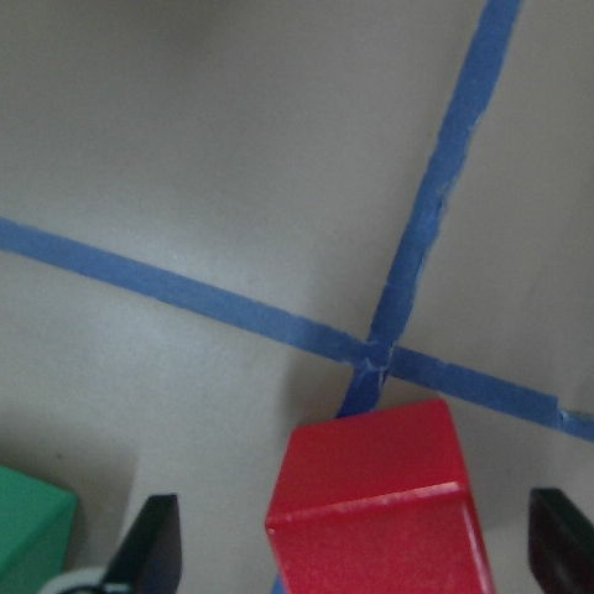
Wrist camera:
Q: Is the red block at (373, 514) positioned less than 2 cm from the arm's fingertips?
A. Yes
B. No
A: B.
